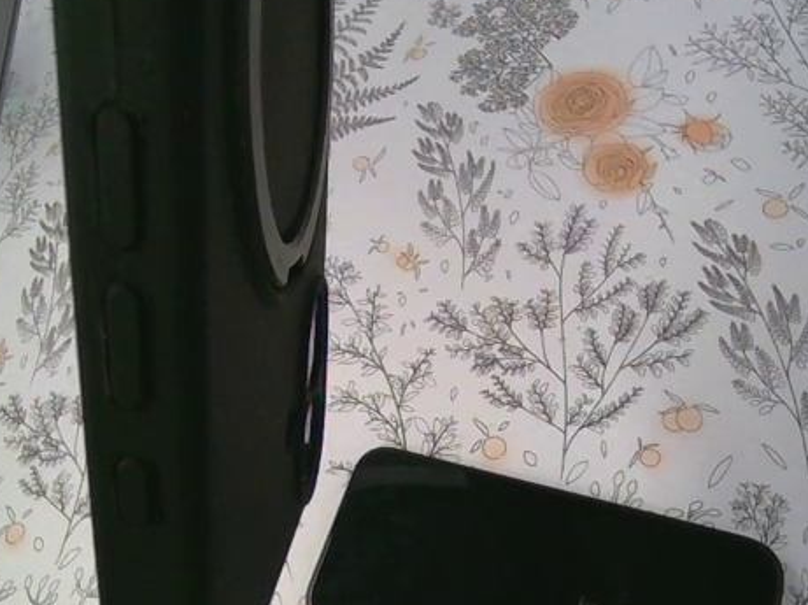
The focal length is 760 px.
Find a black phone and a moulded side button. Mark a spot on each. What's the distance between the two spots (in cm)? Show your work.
Black phone: at (468, 553), depth ~ 26.2 cm
Moulded side button: at (118, 130), depth ~ 6.4 cm
Gap in the image plane ~ 9.6 cm
Depth gap = 26.2 - 6.4 = 19.8 cm
Straight-line distance = sqrt(gap in the image plane**2 + depth gap**2) = sqrt(9.6**2 + 19.8**2) = 22.0 cm
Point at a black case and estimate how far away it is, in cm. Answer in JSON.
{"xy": [200, 288], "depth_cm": 7.0}
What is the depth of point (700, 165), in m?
0.314
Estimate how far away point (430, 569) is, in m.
0.263
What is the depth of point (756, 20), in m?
0.339
